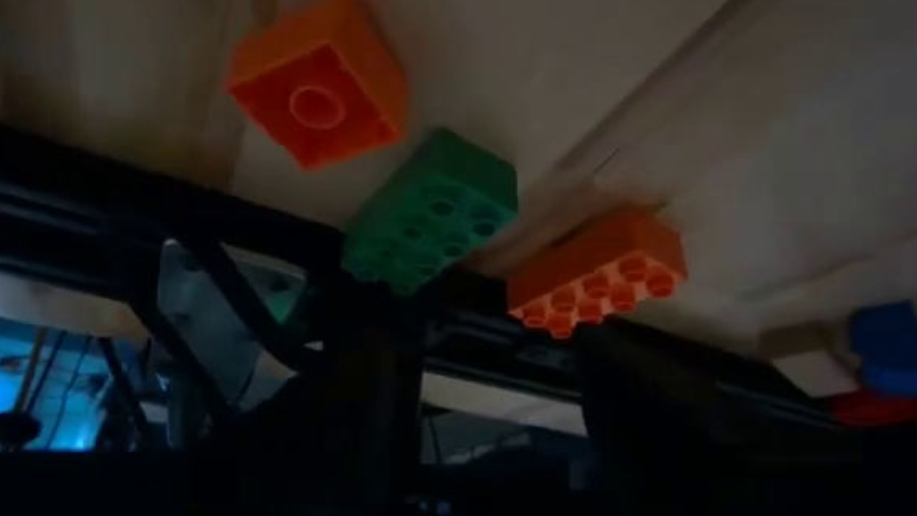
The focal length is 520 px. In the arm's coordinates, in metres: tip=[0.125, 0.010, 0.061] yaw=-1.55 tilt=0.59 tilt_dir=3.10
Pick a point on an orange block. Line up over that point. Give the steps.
Orange block: pixel (318, 85)
Where the gripper would land: (490, 119)
Offset right in the image ≈ -0.041 m
Offset up in the image ≈ 0.028 m
Image right, in the arm's axes = (cos(yaw), sin(yaw)) = (cos(-1.55), sin(-1.55)) = (0.021, -1.000)
Image up, in the arm's axes = (-sin(yaw), cos(yaw)) = (1.000, 0.021)
Move = offset right × image right + offset up × image up = -0.041 × (0.021, -1.000) + 0.028 × (1.000, 0.021) = (0.027, 0.042) m
Goal = tip + move = (0.125, 0.010) + (0.027, 0.042) = (0.152, 0.052) m
Length of the move = √(0.027² + 0.042²) = 0.050 m
Already lined up (within 0.02 m)? 0.050 ≥ 0.02, so no
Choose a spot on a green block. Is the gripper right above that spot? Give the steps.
Green block: pixel (443, 206)
Where the gripper would land: (490, 119)
Offset right in the image ≈ -0.013 m
Offset up in the image ≈ -0.017 m
Image right, in the arm's axes = (cos(yaw), sin(yaw)) = (cos(-1.55), sin(-1.55)) = (0.021, -1.000)
Image up, in the arm's axes = (-sin(yaw), cos(yaw)) = (1.000, 0.021)
Move = offset right × image right + offset up × image up = -0.013 × (0.021, -1.000) + (-0.017) × (1.000, 0.021) = (-0.017, 0.013) m
Goal = tip + move = (0.125, 0.010) + (-0.017, 0.013) = (0.108, 0.023) m
Length of the move = √((-0.017)² + 0.013²) = 0.021 m
Lined up (within 0.02 m)? 0.021 ≥ 0.02, so no
